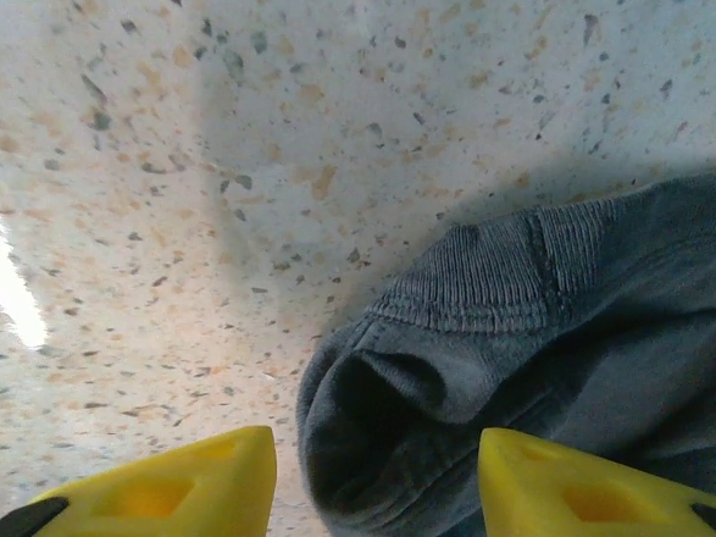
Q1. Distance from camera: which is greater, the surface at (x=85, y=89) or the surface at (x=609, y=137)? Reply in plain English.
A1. Checking the surface at (x=85, y=89) against the surface at (x=609, y=137), the farther from the camera turns out to be the surface at (x=609, y=137).

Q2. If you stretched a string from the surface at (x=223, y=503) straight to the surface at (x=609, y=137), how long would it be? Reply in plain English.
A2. In the real scene, the surface at (x=223, y=503) and the surface at (x=609, y=137) are separated by 10.2 centimetres, point to point.

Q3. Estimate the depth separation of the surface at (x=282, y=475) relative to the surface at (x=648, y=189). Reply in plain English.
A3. Behind the surface at (x=648, y=189), at a greater camera distance, sits the surface at (x=282, y=475), by 4.8 centimetres.

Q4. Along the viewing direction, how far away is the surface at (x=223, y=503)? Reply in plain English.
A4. The camera sees the surface at (x=223, y=503) at a depth of 6.3 centimetres.

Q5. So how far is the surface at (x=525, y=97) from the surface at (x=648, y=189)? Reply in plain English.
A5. The vector from the surface at (x=525, y=97) to the surface at (x=648, y=189) has a length of 4.1 centimetres.

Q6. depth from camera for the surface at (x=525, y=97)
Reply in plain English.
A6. The z-distance from the camera to the surface at (x=525, y=97) is 9.1 centimetres.

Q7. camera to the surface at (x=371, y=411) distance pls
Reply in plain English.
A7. The depth of the surface at (x=371, y=411) is 11.2 centimetres.

